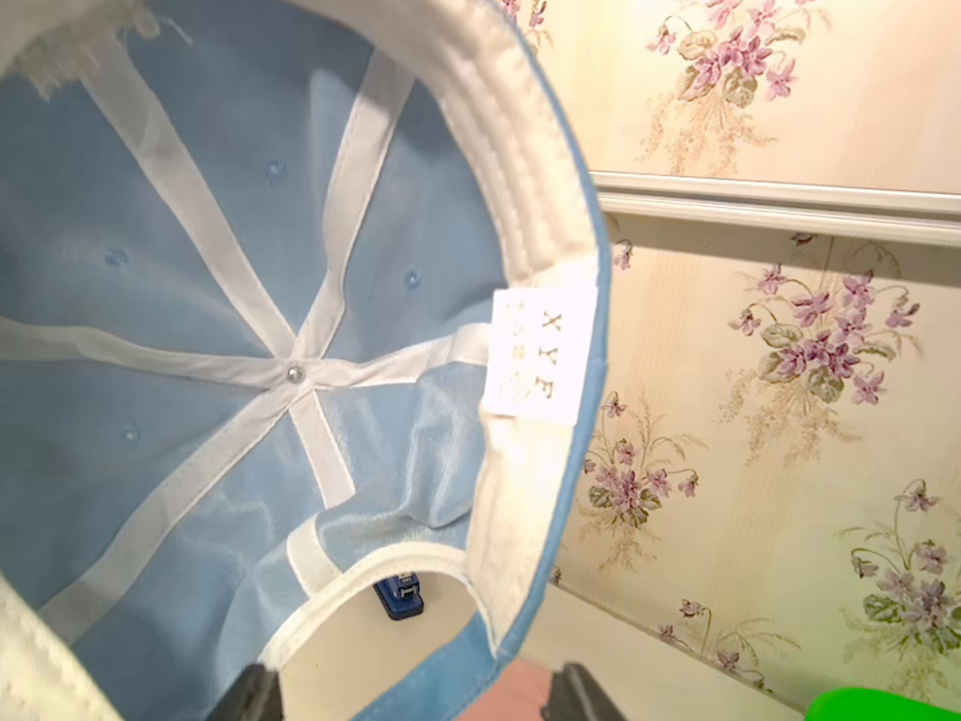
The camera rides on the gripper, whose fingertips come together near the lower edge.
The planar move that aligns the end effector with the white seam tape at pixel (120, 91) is three inches to the left and four inches up.
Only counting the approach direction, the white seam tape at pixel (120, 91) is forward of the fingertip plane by four inches.
